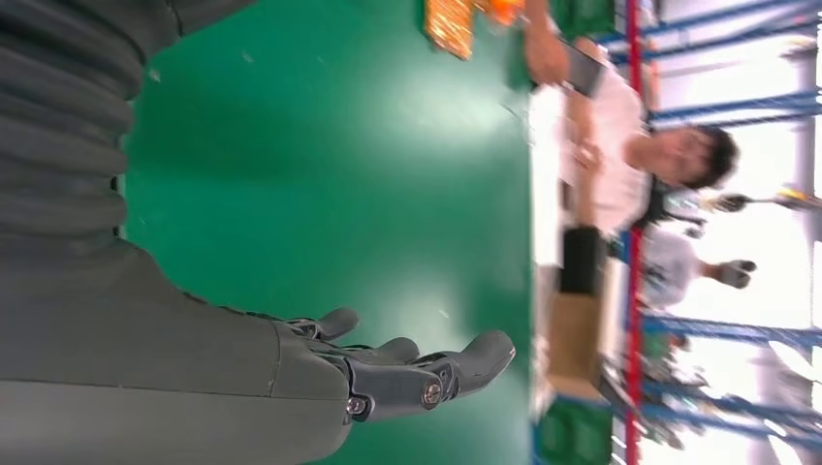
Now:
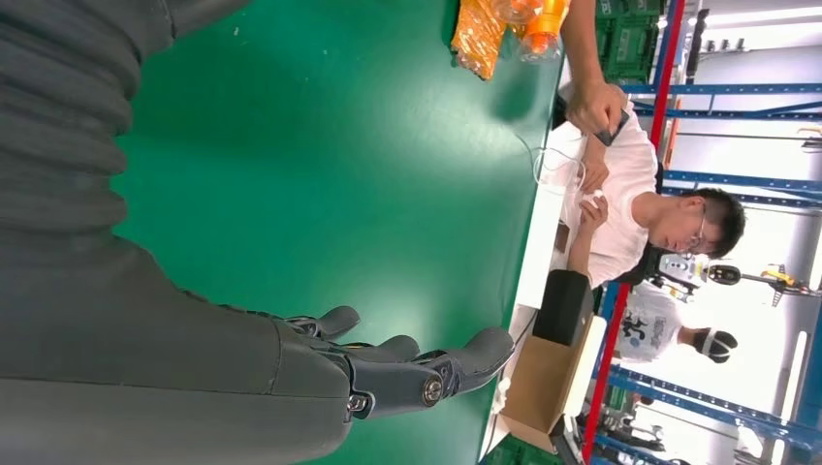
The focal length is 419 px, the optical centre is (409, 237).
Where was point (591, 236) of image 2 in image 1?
[592, 189]
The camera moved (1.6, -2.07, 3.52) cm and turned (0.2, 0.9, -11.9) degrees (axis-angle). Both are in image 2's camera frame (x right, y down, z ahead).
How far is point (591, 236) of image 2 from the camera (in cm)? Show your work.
Match in image 1: (592, 189)
Lens distortion: small
With the camera's turn undone = (592, 189) rotated by (-0.2, -0.9, 11.9) degrees = (590, 229)
Parallax in y = 229 - 236 = -7 px, too small to triangulate
Depth ≈ 119.6 cm
